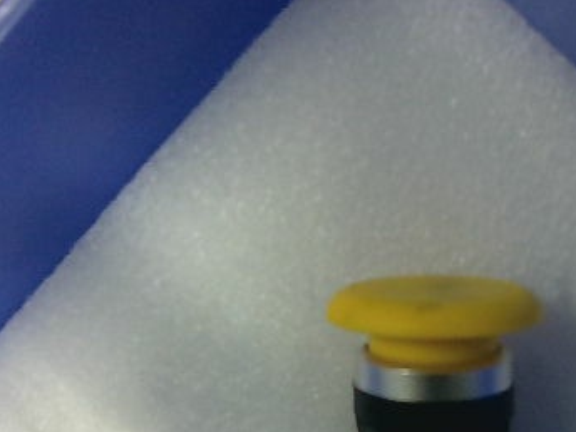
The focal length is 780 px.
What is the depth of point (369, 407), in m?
0.140
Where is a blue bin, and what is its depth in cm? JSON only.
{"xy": [76, 20], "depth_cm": 12.9}
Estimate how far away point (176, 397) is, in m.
0.167
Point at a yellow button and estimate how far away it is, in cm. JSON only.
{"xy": [441, 325], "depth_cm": 13.1}
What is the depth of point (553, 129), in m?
0.153
